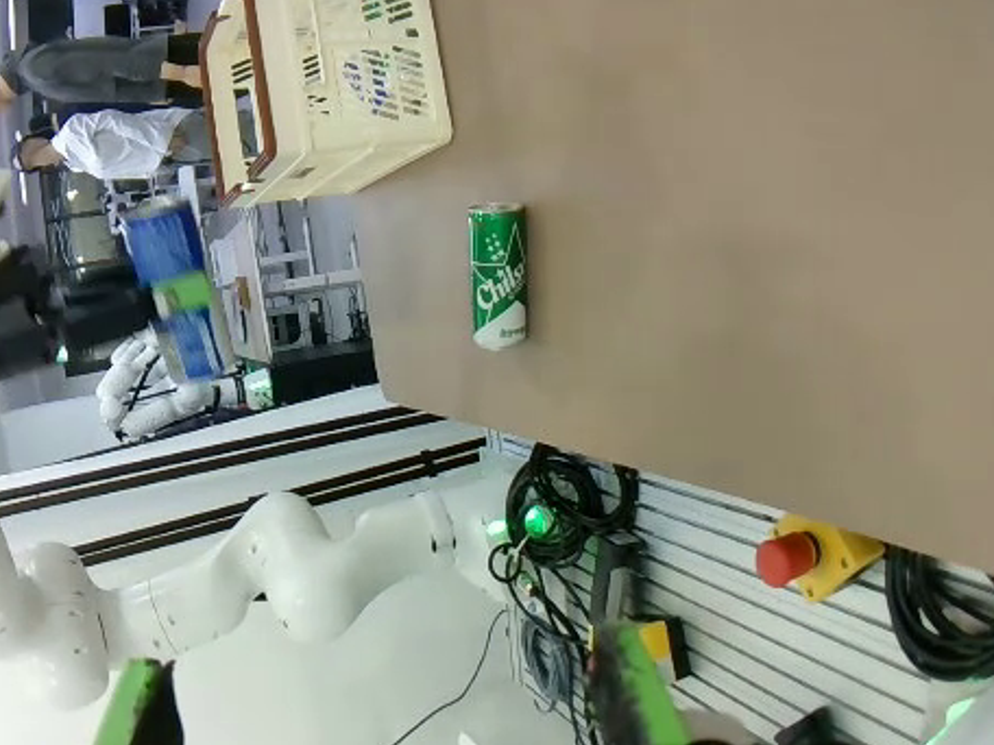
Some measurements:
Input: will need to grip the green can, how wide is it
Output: Around 5.3 cm.
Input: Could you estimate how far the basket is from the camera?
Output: Around 74.7 cm.
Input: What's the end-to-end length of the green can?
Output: Around 13.4 cm.
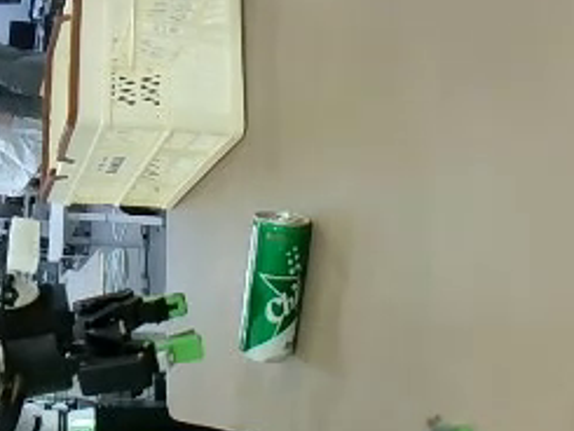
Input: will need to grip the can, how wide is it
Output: Around 5.2 cm.
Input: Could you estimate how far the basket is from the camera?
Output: Around 94.1 cm.
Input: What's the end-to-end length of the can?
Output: Around 14.5 cm.
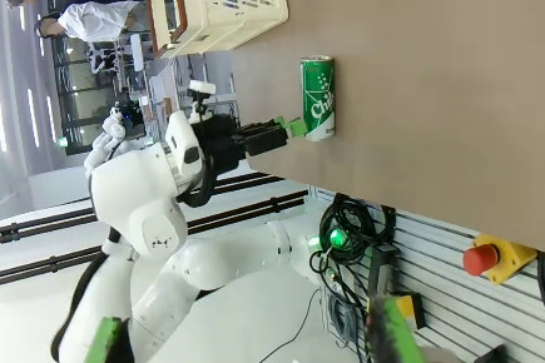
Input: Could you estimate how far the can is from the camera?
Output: Around 70.8 cm.
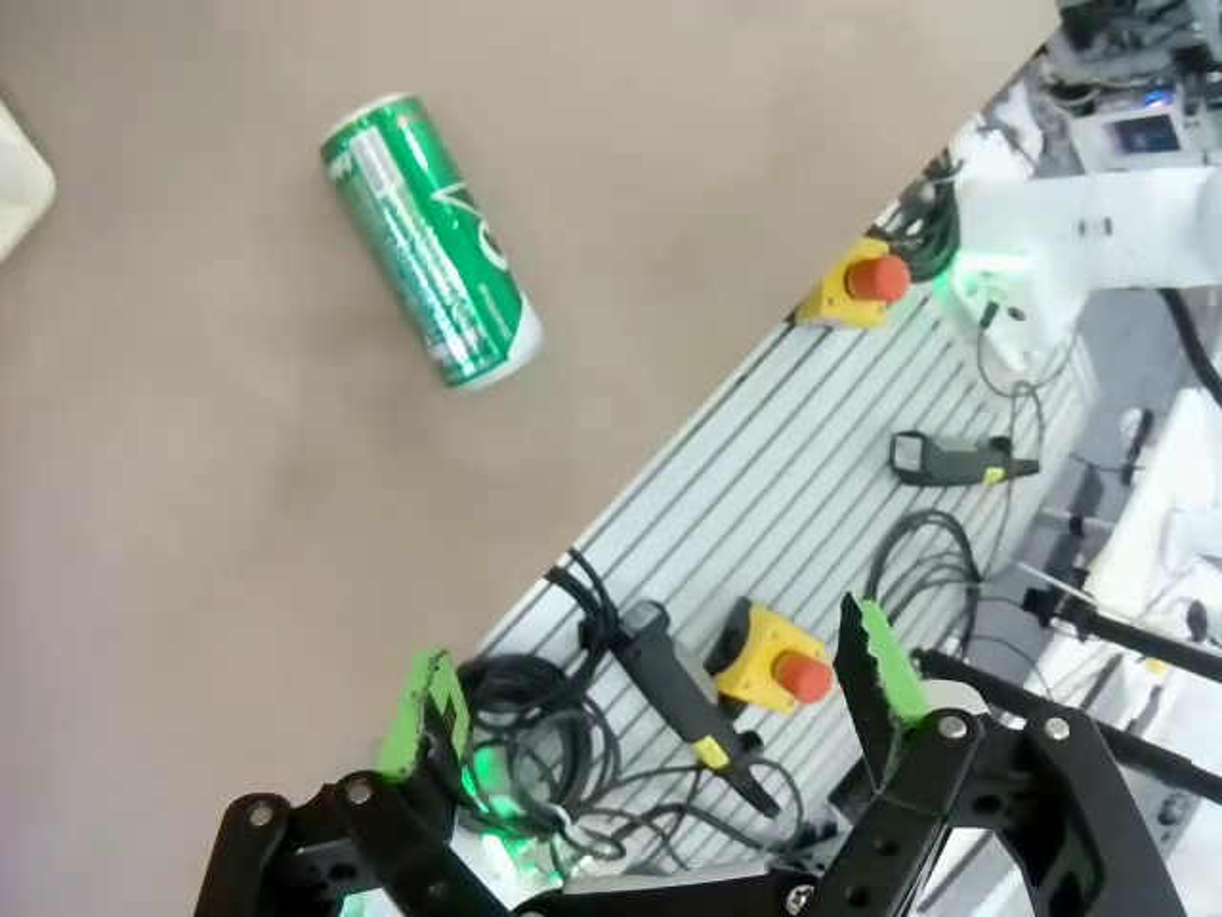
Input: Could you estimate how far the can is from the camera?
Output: Around 27.7 cm.
